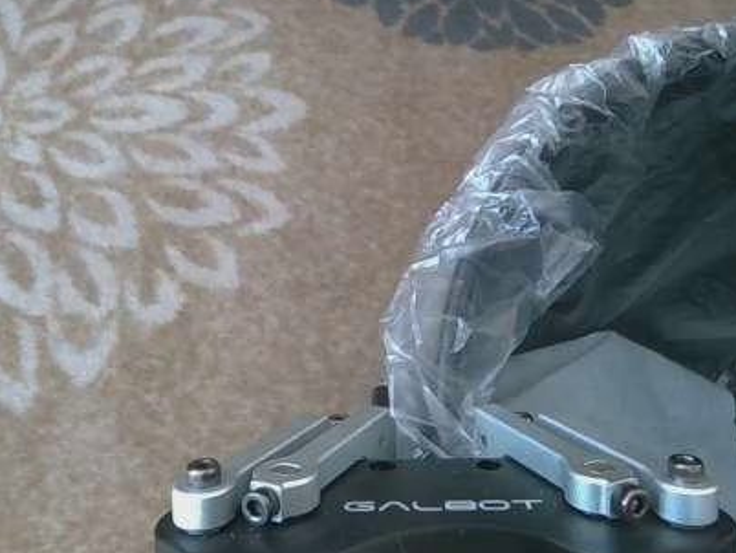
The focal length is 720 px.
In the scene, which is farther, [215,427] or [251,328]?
[251,328]

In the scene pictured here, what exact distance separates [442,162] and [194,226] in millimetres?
187

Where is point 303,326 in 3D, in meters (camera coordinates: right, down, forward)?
(-0.041, 0.031, 0.457)

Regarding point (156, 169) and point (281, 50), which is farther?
point (281, 50)

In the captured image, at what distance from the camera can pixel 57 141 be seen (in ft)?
1.641

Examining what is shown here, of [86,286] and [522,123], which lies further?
[86,286]

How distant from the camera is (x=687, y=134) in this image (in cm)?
20.3

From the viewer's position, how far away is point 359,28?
0.595m

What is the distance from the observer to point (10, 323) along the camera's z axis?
433 millimetres

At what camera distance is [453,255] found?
0.544ft

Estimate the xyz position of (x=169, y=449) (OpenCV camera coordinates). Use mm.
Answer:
(-111, 96, 410)

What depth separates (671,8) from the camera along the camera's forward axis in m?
0.663

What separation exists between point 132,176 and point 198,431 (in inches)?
7.32

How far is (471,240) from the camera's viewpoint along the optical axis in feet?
0.548

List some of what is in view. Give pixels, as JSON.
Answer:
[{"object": "folded liner", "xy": [480, 304]}]

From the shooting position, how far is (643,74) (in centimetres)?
18.3

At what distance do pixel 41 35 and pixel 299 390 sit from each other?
347 mm

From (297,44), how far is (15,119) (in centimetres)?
21.9
